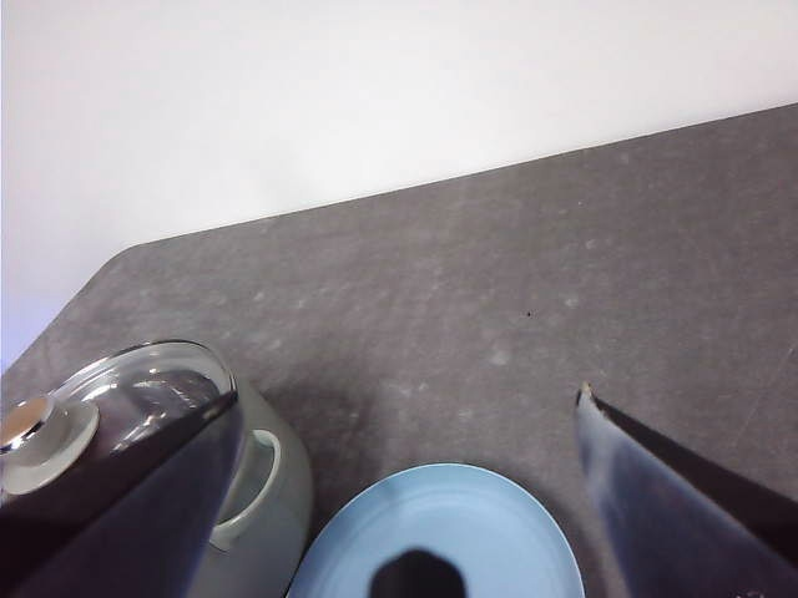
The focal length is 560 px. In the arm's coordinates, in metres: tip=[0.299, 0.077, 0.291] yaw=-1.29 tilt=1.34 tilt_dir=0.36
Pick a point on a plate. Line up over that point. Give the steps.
Plate: at (474, 525)
Where the gripper would land: below the picture
Offset right in the picture ≈ -0.039 m
Offset up in the picture ≈ 0.139 m
Picture right, in the arm's axes = (cos(yaw), sin(yaw)) = (cos(-1.29), sin(-1.29)) = (0.277, -0.961)
Picture up, in the arm's axes = (-sin(yaw), cos(yaw)) = (0.961, 0.277)
Move = offset right × picture right + offset up × picture up = -0.039 × (0.277, -0.961) + 0.139 × (0.961, 0.277) = (0.123, 0.076) m
Target = tip + move = (0.299, 0.077) + (0.123, 0.076) = (0.422, 0.153) m
Length of the move = √(0.123² + 0.076²) = 0.145 m
Lined up to begin with (within 0.02 m)? 0.145 ≥ 0.02, so no
